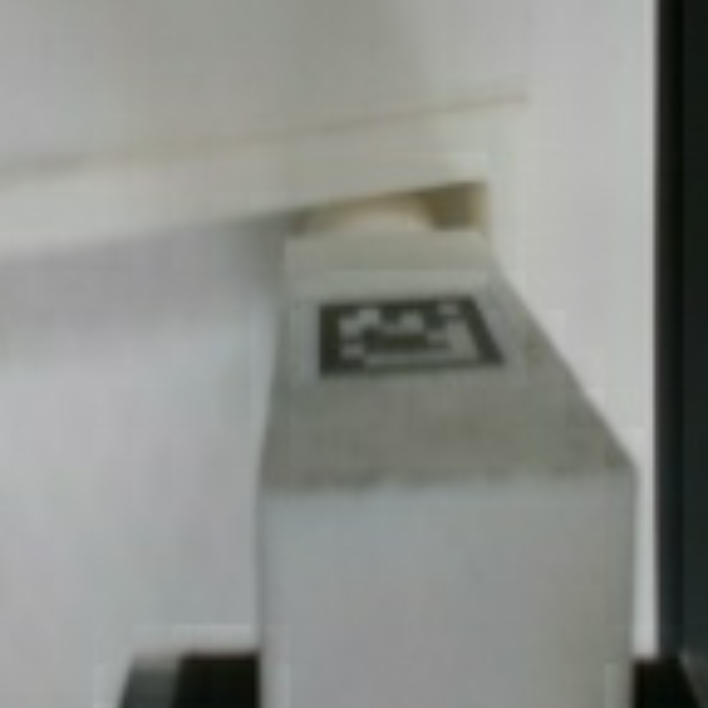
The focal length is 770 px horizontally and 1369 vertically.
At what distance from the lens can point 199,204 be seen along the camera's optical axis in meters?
0.12

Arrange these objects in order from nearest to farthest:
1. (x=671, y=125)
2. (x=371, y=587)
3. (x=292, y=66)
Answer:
(x=371, y=587)
(x=292, y=66)
(x=671, y=125)

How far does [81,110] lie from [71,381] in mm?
44

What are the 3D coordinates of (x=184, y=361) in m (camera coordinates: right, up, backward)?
(-0.033, -0.001, -0.155)

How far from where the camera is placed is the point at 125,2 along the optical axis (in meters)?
0.12

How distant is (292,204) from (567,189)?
0.04m

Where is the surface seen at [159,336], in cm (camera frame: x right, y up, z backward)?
(-3.8, 0.2, -15.4)

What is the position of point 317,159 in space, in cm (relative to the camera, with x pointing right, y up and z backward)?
(-0.6, 1.7, -12.2)

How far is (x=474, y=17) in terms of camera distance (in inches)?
4.65

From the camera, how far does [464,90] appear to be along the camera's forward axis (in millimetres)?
120

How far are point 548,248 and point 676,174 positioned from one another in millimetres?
43

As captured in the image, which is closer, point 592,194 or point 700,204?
point 592,194

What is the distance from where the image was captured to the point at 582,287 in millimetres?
126

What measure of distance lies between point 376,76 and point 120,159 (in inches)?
1.59

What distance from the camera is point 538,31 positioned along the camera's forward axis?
118 mm

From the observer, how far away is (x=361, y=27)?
11.8 centimetres

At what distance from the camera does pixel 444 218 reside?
0.420ft

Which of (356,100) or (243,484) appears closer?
(356,100)

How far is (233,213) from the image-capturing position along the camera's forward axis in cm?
12.3

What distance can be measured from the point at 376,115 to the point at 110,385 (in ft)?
0.22

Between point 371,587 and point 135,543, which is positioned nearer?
point 371,587

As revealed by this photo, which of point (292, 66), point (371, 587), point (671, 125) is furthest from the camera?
point (671, 125)

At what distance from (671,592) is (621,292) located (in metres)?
0.06
